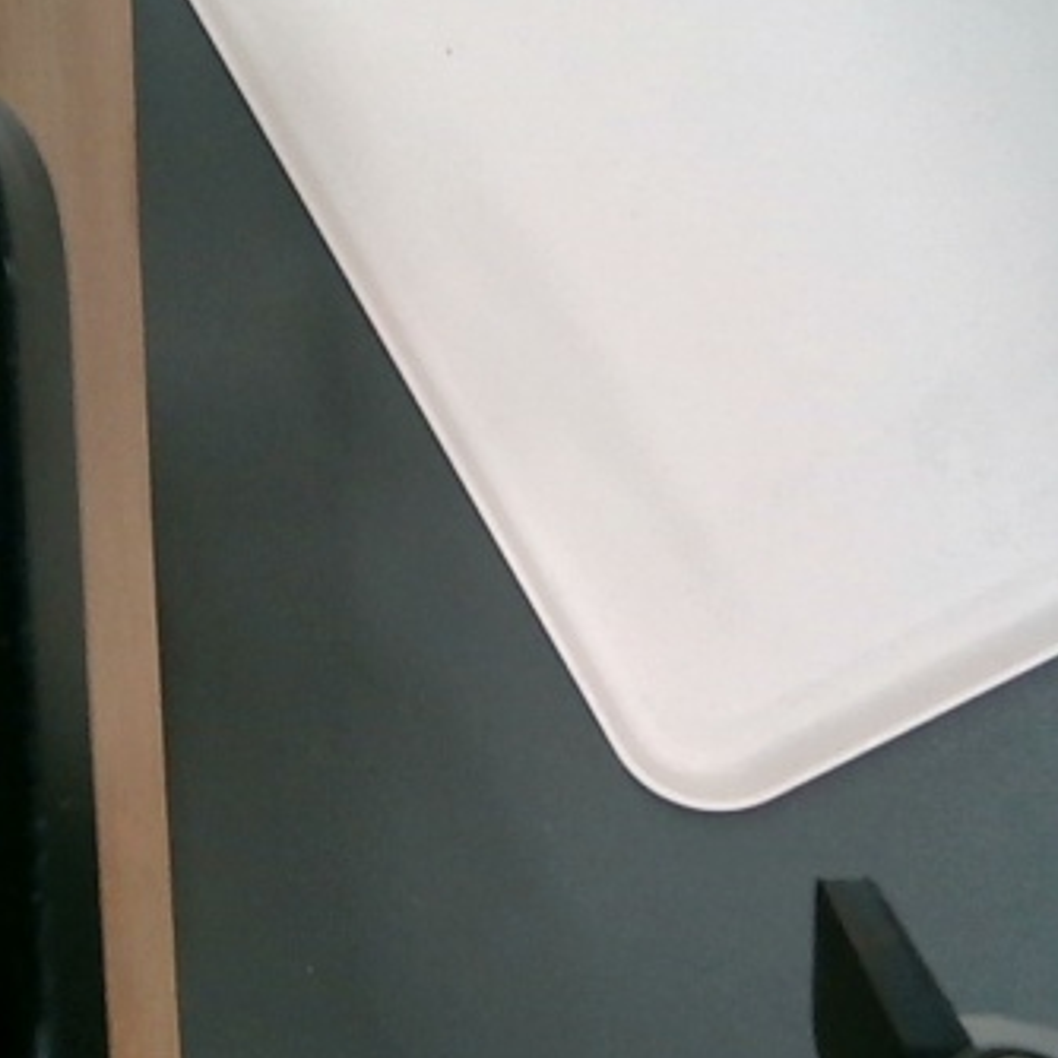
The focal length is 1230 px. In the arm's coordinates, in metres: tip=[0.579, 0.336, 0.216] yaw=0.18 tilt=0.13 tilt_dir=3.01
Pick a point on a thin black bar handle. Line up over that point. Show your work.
Thin black bar handle: pixel (11, 514)
Where the gripper would land: (582, 588)
Gap right in the picture ≈ -0.032 m
Gap up in the picture ≈ 0.055 m
Picture right, in the arm's axes = (cos(yaw), sin(yaw)) = (cos(0.18), sin(0.18)) = (0.984, 0.179)
Picture up, in the arm's axes = (-sin(yaw), cos(yaw)) = (-0.179, 0.984)
Move = gap right × picture right + gap up × picture up = -0.032 × (0.984, 0.179) + 0.055 × (-0.179, 0.984) = (-0.041, 0.048) m
Goal = tip + move = (0.579, 0.336) + (-0.041, 0.048) = (0.538, 0.384) m
Length of the move = √((-0.041)² + 0.048²) = 0.063 m
Lined up to begin with (within 0.02 m)? 0.063 ≥ 0.02, so no
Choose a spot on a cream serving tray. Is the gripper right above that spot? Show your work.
Cream serving tray: pixel (758, 201)
Where the gripper would land: (582, 588)
Gap right in the picture ≈ 0.054 m
Gap up in the picture ≈ 0.116 m
Picture right, in the arm's axes = (cos(yaw), sin(yaw)) = (cos(0.18), sin(0.18)) = (0.984, 0.179)
Picture up, in the arm's axes = (-sin(yaw), cos(yaw)) = (-0.179, 0.984)
Move = gap right × picture right + gap up × picture up = 0.054 × (0.984, 0.179) + 0.116 × (-0.179, 0.984) = (0.032, 0.124) m
Goal = tip + move = (0.579, 0.336) + (0.032, 0.124) = (0.611, 0.460) m
Length of the move = √(0.032² + 0.124²) = 0.128 m
Lined up (within 0.02 m)? 0.128 ≥ 0.02, so no
